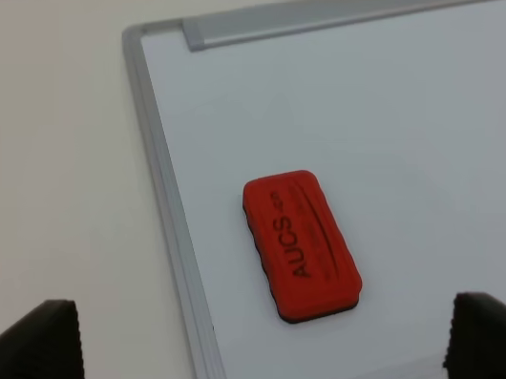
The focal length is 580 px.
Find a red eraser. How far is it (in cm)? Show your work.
Pixel: (306, 261)
Opposite edges: (260, 258), (339, 231)
Span in the image = √((339 − 260)² + (258 − 231)²) = 83 px
Actual span ≈ 5.8 cm
Distance = focal length × actual span / span in the image = 580 × 5.8 / 83 = 40.5 cm
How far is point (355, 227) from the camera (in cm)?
42.8
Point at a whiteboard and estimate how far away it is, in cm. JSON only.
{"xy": [415, 114], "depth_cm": 50.4}
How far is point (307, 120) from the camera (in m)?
0.497
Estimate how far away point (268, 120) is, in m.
0.497
